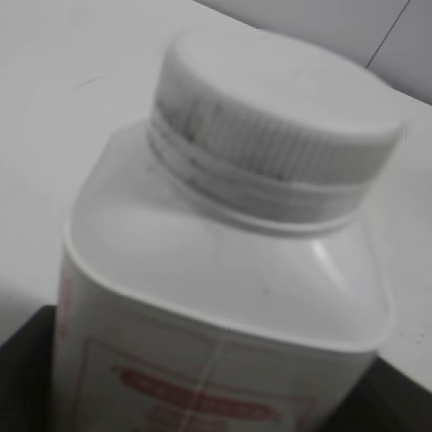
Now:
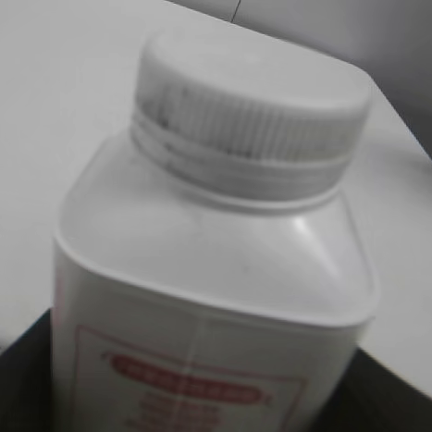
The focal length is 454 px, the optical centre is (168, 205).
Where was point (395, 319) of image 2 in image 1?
out of view
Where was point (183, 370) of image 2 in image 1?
moved
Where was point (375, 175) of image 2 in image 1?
out of view
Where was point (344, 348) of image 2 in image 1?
on the gripper
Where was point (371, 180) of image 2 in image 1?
out of view
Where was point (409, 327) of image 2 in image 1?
out of view
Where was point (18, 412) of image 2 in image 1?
on the gripper
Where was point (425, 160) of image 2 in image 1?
out of view
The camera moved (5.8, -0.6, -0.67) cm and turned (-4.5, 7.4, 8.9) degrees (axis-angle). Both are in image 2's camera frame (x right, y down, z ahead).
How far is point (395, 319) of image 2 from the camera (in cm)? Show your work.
Same point in image 1: out of view, so can't triangulate
Depth ≈ 26.9 cm
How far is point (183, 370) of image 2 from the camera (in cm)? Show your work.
Same point in image 1: it moved, so can't triangulate
Depth ≈ 7.5 cm
